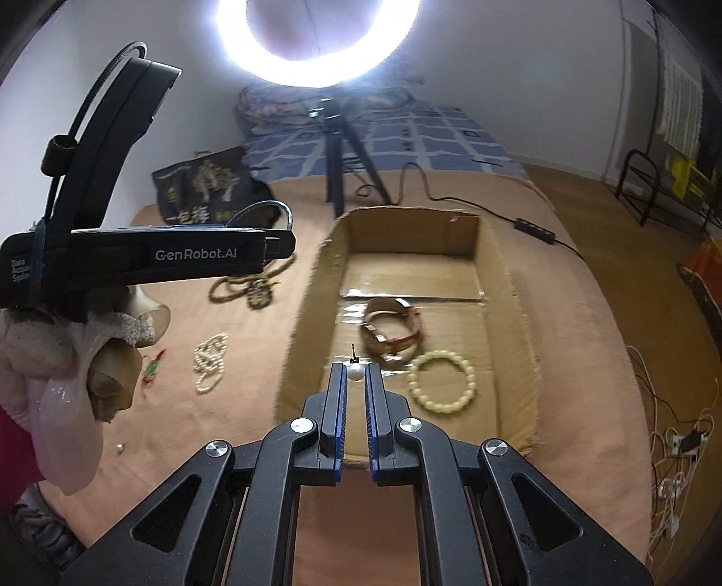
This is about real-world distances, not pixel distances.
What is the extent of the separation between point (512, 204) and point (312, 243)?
0.357 meters

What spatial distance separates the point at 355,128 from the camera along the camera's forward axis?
2.875 feet

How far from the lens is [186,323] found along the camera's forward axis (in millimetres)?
311

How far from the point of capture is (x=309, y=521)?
0.532 feet

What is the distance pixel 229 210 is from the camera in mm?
388

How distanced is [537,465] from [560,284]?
0.233m

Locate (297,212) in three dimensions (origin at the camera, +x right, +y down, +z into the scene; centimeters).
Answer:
(-10.2, -15.3, 46.0)

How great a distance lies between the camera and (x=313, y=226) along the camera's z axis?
1.379 feet

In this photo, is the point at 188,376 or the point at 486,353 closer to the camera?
the point at 486,353

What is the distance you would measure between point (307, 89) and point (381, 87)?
291mm

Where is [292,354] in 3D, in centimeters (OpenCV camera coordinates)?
(-4.6, 4.0, 19.7)

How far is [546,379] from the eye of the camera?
21.3 cm

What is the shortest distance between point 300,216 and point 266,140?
2.329 ft

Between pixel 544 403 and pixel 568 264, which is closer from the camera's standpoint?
pixel 544 403

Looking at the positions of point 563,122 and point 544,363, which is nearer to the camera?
point 544,363

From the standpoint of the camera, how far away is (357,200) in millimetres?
461

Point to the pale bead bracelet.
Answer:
(440, 383)

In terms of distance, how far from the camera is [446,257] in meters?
0.329

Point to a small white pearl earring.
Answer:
(355, 372)

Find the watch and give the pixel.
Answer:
(393, 334)
